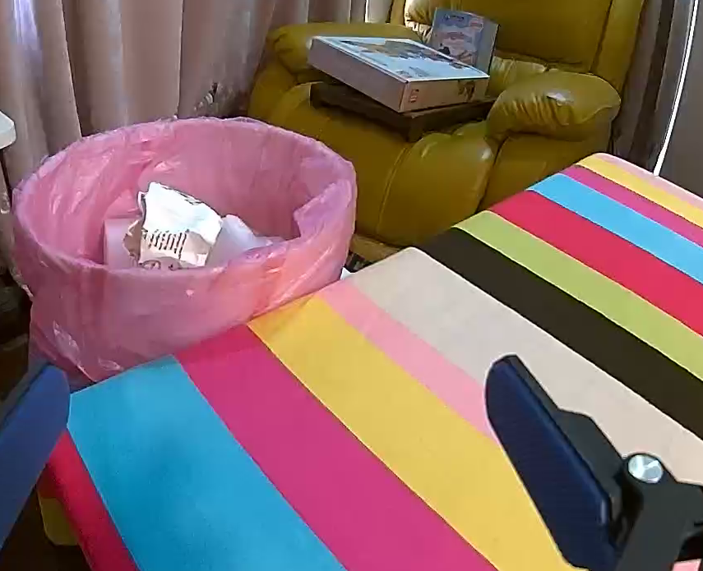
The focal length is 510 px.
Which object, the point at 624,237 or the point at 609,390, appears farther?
the point at 624,237

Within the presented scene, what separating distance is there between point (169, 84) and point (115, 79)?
18.8 centimetres

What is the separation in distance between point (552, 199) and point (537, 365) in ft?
0.707

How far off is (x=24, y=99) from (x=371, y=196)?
2.515 feet

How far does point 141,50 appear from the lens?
1.041 metres

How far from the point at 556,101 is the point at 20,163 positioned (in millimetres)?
1112

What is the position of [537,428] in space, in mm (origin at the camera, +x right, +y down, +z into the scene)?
(38, 29, 95)

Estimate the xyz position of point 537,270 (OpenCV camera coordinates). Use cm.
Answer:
(12.9, -0.8, 33.6)

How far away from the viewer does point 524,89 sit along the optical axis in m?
0.963

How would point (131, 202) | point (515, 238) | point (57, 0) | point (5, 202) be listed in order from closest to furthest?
point (515, 238) → point (131, 202) → point (57, 0) → point (5, 202)

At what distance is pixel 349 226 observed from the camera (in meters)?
0.320

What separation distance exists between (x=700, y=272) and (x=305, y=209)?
0.322 meters

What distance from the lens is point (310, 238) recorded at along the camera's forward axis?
0.920 feet

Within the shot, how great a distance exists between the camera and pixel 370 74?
1.031 metres

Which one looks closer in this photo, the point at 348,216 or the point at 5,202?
the point at 348,216

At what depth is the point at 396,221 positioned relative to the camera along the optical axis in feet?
3.511

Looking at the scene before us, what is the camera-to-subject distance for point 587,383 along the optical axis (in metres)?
0.255

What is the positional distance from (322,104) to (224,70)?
1.315 ft

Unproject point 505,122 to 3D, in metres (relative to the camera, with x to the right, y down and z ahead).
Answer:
(0.325, -0.324, 0.976)

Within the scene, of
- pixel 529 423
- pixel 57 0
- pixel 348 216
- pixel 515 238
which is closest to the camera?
pixel 529 423

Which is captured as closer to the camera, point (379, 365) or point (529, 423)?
point (529, 423)

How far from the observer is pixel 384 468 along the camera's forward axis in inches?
8.29

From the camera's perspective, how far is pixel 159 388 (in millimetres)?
231
